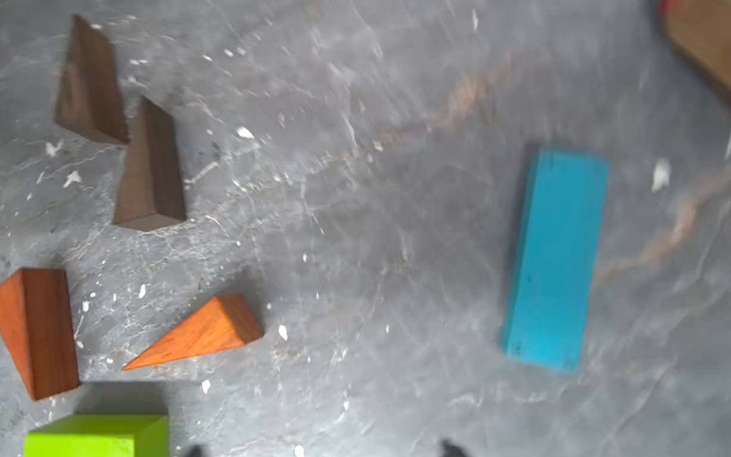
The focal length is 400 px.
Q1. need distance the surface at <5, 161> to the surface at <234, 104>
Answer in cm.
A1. 15 centimetres

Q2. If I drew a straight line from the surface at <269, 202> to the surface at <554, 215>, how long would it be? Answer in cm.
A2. 14 centimetres

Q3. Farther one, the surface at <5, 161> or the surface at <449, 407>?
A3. the surface at <5, 161>

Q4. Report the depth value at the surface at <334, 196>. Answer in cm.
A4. 21 centimetres

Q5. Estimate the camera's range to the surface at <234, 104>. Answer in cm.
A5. 22 centimetres

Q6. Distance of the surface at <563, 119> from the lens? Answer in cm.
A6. 21 centimetres

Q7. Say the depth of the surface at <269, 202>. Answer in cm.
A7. 21 centimetres

